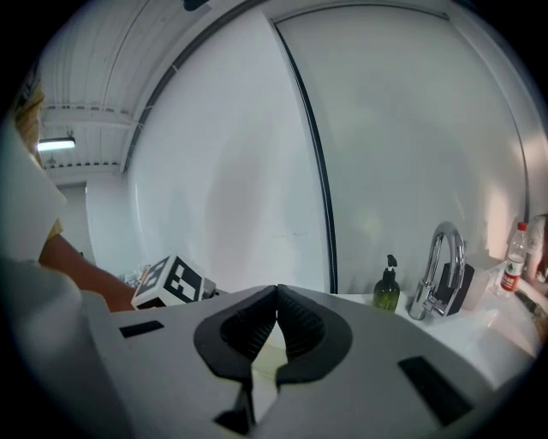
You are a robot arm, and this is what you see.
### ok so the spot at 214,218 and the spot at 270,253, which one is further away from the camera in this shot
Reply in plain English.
The spot at 214,218 lies farther out.

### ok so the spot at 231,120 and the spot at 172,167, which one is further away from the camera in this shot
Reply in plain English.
The spot at 172,167 lies farther out.

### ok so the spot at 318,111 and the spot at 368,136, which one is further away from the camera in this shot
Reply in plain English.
The spot at 318,111 lies farther out.

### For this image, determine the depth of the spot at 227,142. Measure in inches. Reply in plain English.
17.9 inches.

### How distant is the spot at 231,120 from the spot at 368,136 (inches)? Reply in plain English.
About 21.7 inches, straight-line.

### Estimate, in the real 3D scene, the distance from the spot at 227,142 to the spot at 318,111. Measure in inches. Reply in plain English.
Somewhere around 16.4 inches.

